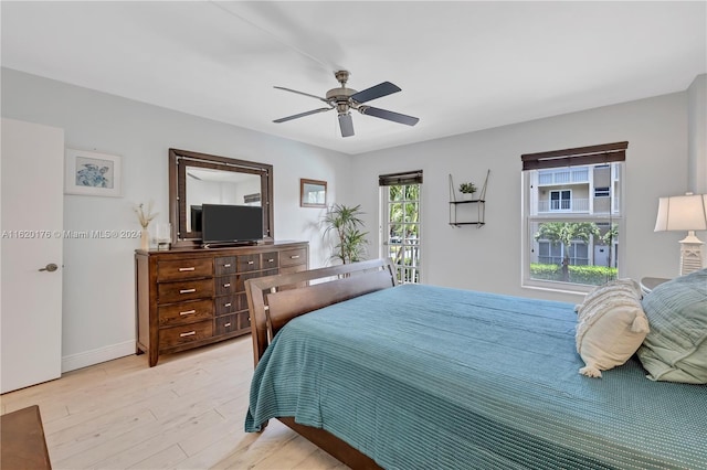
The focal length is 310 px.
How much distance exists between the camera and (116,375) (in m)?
2.76

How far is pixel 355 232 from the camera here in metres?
5.32

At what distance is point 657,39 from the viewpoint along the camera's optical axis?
2119 mm

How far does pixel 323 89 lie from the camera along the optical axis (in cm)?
294

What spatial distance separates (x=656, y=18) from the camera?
191cm

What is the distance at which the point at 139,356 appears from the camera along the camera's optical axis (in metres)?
3.15

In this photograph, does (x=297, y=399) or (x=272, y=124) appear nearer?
(x=297, y=399)

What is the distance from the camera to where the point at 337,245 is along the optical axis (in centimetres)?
533

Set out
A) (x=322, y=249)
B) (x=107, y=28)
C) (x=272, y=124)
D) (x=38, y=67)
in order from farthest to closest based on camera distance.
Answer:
(x=322, y=249) → (x=272, y=124) → (x=38, y=67) → (x=107, y=28)

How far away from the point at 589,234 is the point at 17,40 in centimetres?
531

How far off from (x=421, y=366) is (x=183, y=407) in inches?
74.7

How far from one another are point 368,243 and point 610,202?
3.23m

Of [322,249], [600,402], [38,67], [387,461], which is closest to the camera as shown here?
[600,402]

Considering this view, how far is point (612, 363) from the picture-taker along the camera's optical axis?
124 cm

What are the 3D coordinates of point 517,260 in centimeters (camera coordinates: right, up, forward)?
(200, -32, 384)

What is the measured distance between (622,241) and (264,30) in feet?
12.6

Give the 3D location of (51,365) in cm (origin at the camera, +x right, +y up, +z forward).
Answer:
(-254, -110, 264)

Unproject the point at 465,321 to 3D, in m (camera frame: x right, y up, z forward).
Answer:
(0.67, -0.52, 1.89)

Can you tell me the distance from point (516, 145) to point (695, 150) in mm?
1538

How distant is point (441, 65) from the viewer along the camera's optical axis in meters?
2.49

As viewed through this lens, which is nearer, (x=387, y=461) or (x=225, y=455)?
(x=387, y=461)

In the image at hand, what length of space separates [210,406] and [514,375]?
6.84 feet

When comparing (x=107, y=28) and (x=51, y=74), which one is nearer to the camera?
(x=107, y=28)
